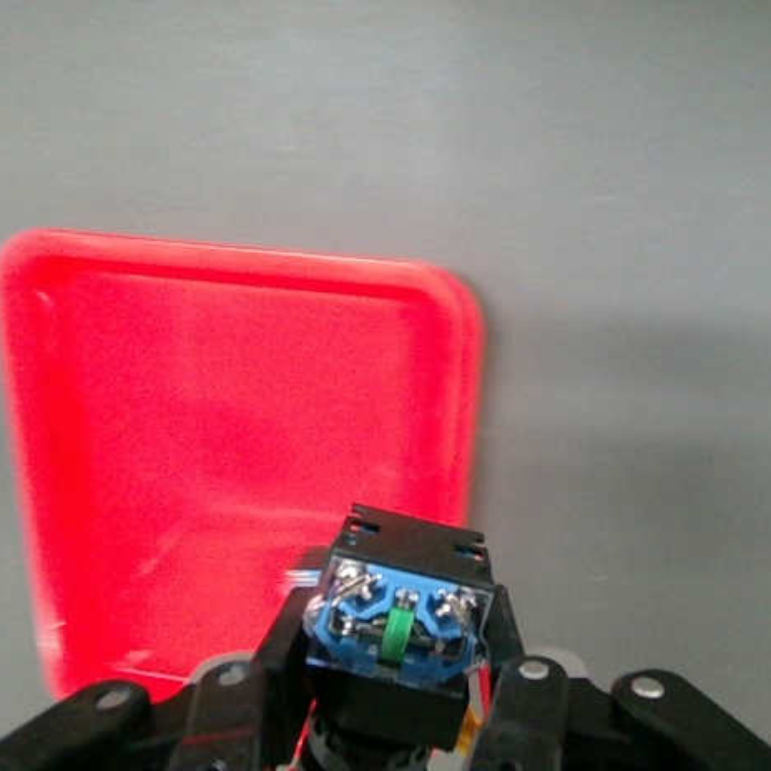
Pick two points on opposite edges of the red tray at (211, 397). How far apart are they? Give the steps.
True size ≈ 27.1 cm
Edge pixels: (17, 462), (469, 470)
Apparent size = sqrt((469 - 17)^2 + (470 - 462)^2) = 452 px
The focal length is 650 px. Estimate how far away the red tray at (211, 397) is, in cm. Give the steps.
Depth = focal length * true size / apparent size = 650 * 27.1 / 452 = 39.0 cm
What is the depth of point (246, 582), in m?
0.426
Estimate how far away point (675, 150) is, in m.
0.319
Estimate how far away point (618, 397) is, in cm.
36.2
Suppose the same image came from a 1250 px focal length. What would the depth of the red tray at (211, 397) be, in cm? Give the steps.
Depth = focal length * true size / apparent size = 1250 * 27.1 / 452 = 74.9 cm
